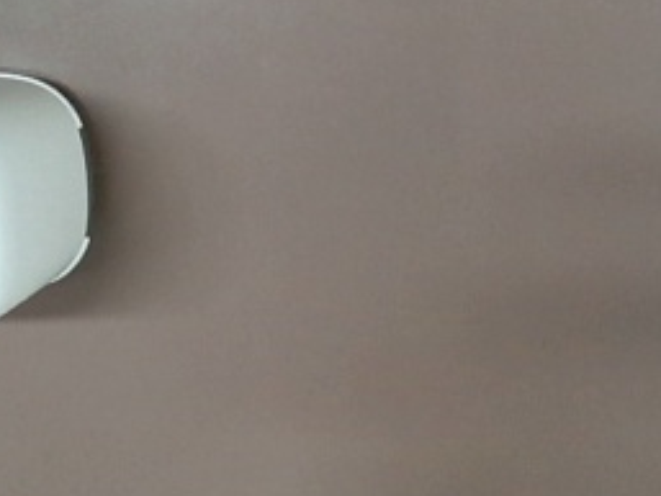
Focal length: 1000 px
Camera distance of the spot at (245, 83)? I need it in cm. About 62.9 cm
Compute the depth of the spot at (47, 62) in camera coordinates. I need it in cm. About 63.5 cm
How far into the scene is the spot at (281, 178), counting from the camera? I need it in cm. About 64.1 cm
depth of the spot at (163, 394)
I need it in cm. About 67.7 cm
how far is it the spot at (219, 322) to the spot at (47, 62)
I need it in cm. About 19.9 cm
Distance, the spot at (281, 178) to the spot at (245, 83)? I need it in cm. About 6.4 cm
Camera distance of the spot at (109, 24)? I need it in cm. About 62.7 cm
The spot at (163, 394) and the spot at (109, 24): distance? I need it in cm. About 24.5 cm
